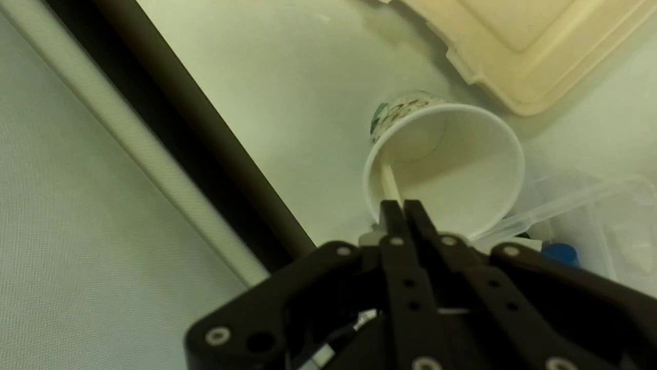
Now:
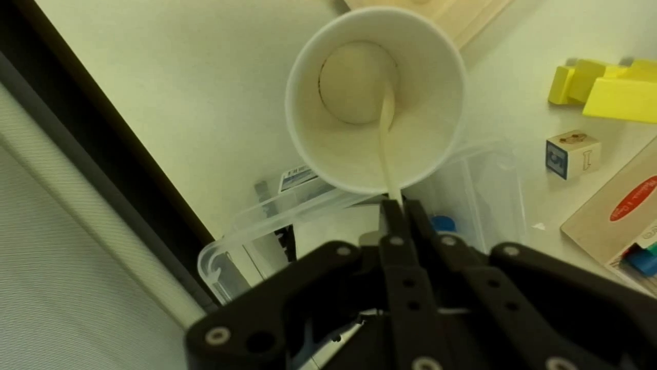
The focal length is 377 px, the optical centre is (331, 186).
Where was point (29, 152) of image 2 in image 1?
[191, 209]
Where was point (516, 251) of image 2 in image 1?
on the gripper
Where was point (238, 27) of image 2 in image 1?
[362, 90]
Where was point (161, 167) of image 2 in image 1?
[294, 214]
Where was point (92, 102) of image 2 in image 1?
[209, 151]
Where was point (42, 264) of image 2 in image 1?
[210, 304]
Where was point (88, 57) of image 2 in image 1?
[240, 129]
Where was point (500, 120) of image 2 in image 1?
[623, 148]
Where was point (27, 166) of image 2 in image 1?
[190, 221]
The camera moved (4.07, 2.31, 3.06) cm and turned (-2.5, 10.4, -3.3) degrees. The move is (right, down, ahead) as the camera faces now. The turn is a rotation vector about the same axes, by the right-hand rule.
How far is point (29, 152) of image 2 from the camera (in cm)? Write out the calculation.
Match in image 1: (191, 209)
Lens distortion: small
With the camera's turn undone = (191, 209) rotated by (2.5, -10.4, 3.3) degrees = (106, 183)
Shift in x = 106 - 29 = 77 px
Pixels from centre = 106 - 331 = -225 px
Depth = (focal length * move right - pixels from centre * move ahead) / shift = (377 * 4.07 - (-225) * 3.06) / 77 = (1534.39 - (-688.5)) / 77 = 2222.89 / 77 = 28.9 cm
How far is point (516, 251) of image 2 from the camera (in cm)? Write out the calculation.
Match in image 1: it moves with the camera, so can't triangulate
Depth ≈ 11.9 cm
